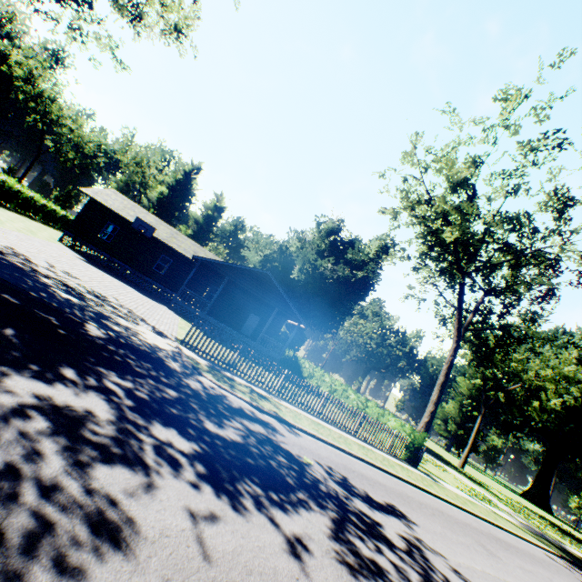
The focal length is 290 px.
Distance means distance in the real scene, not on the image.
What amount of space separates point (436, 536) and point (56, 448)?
359 inches

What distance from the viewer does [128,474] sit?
139 inches

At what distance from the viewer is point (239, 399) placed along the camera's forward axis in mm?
9414

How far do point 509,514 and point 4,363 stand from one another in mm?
30215

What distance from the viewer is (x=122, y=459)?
3719 mm

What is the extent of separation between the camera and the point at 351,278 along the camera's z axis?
39.3 metres

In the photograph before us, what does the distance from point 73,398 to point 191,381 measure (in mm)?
4147

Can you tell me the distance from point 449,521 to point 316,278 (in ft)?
96.1

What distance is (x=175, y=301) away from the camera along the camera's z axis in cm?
2245

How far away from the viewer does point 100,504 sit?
2.94 metres

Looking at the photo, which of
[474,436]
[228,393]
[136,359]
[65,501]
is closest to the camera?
[65,501]

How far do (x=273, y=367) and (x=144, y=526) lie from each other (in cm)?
1060

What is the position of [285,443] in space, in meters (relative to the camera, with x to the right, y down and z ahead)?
(-0.16, 4.17, 7.96)

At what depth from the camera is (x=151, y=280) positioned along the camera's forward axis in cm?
2619

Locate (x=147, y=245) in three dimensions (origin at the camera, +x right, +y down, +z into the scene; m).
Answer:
(-12.84, -4.12, 26.09)

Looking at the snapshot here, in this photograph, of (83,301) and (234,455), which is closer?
(234,455)

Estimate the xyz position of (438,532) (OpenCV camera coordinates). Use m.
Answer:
(4.11, 6.72, 8.10)

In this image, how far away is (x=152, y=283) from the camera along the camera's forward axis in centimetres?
2639

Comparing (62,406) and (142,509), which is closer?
(142,509)

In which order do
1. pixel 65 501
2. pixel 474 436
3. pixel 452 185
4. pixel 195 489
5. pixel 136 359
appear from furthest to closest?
1. pixel 474 436
2. pixel 452 185
3. pixel 136 359
4. pixel 195 489
5. pixel 65 501

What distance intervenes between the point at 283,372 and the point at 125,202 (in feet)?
80.6

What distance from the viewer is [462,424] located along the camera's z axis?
6300cm
